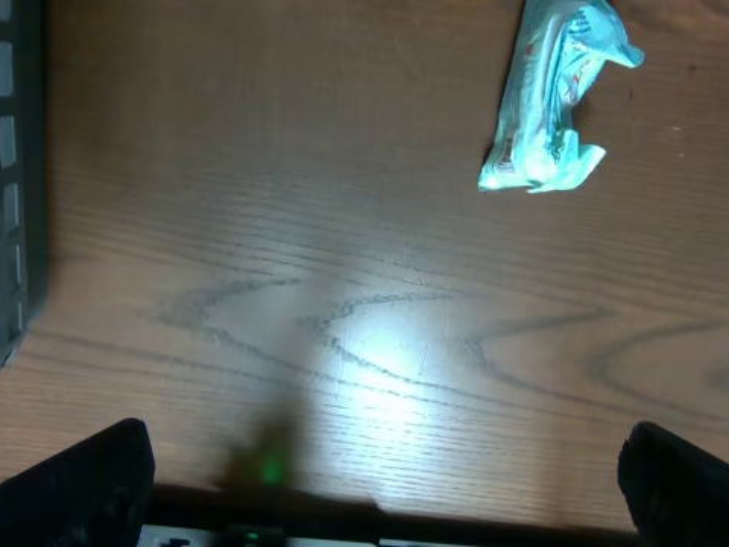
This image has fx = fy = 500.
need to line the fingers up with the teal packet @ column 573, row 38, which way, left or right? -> Right
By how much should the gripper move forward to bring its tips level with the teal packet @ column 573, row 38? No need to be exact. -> 20 centimetres
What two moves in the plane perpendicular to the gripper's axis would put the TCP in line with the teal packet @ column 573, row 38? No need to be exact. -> Right by 10 centimetres, then up by 7 centimetres
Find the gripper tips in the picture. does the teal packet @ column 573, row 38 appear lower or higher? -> Higher
